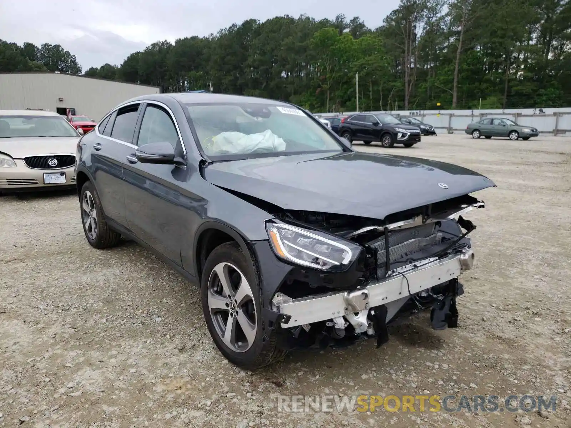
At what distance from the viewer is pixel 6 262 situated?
4.54 metres

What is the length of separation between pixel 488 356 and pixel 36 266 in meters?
4.28

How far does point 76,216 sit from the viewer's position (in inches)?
260

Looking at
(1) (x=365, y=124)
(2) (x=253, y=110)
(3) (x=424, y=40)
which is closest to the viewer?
(2) (x=253, y=110)

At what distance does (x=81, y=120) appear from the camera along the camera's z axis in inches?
930

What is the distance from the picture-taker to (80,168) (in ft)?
16.2

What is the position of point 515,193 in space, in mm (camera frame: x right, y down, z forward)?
(4529, -412, 8312)

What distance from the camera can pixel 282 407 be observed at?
229 centimetres

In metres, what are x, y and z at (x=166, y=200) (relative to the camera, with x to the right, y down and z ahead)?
(-0.89, -0.10, 3.15)

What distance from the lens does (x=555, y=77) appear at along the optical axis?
5506cm

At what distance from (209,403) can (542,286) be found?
3.19m

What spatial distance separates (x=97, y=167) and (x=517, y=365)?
419 centimetres

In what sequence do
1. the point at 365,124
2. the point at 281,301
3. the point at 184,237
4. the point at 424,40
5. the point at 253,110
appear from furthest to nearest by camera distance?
the point at 424,40 > the point at 365,124 > the point at 253,110 > the point at 184,237 > the point at 281,301

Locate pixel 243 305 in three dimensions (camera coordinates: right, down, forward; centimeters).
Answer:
(-25, 55, 251)

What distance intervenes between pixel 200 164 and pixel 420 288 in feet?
5.42

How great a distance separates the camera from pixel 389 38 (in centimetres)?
7369

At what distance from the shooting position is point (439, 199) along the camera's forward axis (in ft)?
7.86

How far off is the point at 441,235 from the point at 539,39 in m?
70.4

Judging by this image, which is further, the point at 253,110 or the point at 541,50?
the point at 541,50

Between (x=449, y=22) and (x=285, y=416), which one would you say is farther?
(x=449, y=22)

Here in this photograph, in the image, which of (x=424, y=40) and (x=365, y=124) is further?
(x=424, y=40)

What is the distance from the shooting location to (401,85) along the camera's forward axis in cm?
7356

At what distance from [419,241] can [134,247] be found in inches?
138
